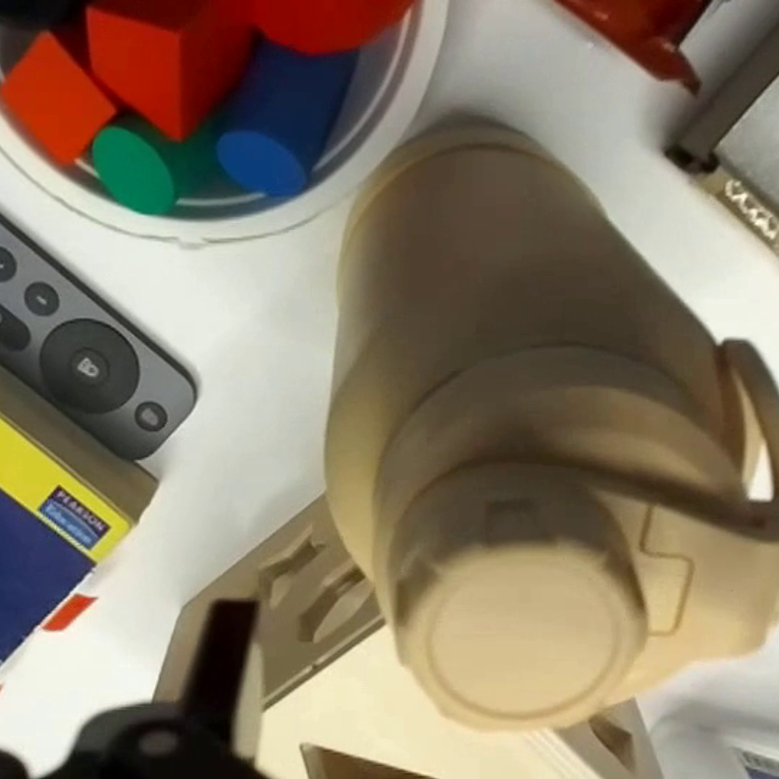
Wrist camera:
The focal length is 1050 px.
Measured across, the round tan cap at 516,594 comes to 38 mm.
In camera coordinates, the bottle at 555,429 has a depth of 177 mm.
